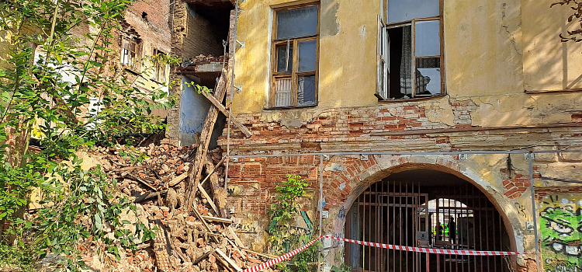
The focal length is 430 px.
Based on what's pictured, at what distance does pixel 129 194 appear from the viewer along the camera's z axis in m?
8.85

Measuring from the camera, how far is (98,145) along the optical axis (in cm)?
1112

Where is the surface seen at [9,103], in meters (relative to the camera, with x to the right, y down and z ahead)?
(-3.01, -0.34, 4.63)

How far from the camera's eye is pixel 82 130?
17.1 feet

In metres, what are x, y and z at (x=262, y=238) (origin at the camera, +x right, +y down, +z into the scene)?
(-0.57, 2.06, 8.67)

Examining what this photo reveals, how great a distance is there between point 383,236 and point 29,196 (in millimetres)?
11079

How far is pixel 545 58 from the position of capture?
23.5ft

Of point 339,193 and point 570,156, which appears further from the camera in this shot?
point 339,193

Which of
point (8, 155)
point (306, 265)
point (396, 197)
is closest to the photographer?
point (8, 155)

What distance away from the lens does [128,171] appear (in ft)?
31.4

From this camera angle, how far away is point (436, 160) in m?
7.69

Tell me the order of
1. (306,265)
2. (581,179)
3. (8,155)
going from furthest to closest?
(306,265) > (581,179) > (8,155)

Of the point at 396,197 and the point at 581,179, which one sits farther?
the point at 396,197

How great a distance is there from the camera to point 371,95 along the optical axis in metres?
8.29

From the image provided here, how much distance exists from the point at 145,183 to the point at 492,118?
6884 mm

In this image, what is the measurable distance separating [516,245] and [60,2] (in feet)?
24.5

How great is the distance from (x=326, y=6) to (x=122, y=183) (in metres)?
5.62

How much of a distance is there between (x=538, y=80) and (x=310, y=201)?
4516 mm

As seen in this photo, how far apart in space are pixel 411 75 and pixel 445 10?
1319 mm

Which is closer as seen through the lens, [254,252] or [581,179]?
[581,179]

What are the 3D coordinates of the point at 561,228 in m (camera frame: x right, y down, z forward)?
(4.22, 1.43, 6.76)

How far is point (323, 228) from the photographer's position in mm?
8258

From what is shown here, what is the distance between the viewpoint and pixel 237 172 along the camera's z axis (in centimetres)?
919
